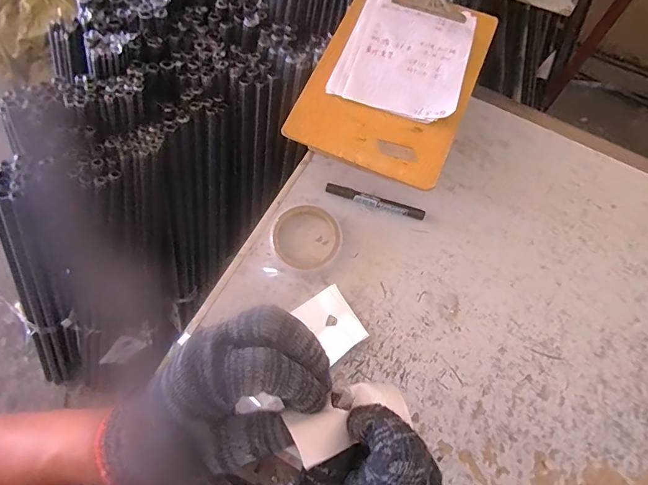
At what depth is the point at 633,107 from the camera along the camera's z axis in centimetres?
166.3

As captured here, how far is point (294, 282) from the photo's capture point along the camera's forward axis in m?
0.54

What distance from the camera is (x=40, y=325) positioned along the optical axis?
919mm

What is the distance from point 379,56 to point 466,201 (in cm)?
23.1

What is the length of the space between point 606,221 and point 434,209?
0.769 feet

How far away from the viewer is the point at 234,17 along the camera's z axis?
0.77m

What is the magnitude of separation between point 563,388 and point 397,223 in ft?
0.92

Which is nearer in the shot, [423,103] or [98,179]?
[423,103]

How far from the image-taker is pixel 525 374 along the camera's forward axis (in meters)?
0.52

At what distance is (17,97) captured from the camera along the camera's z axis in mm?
655

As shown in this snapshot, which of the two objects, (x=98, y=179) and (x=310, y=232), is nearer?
(x=310, y=232)

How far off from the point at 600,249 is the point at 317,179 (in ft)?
1.29

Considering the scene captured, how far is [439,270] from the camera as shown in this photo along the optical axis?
559 millimetres

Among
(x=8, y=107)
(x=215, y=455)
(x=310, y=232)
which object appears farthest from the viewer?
(x=8, y=107)

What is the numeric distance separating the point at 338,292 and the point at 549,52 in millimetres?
951

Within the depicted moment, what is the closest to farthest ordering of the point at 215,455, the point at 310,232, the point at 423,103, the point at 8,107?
the point at 215,455 < the point at 423,103 < the point at 310,232 < the point at 8,107

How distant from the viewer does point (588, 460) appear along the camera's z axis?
19.29 inches

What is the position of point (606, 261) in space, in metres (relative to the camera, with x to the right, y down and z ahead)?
(0.376, 0.025, 0.569)

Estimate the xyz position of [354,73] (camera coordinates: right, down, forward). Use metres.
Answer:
(0.038, -0.213, 0.519)

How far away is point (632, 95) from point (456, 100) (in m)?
1.63

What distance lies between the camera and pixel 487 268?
22.07 inches

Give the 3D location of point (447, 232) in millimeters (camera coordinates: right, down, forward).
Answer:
(169, -14, 576)

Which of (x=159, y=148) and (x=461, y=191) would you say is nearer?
(x=461, y=191)
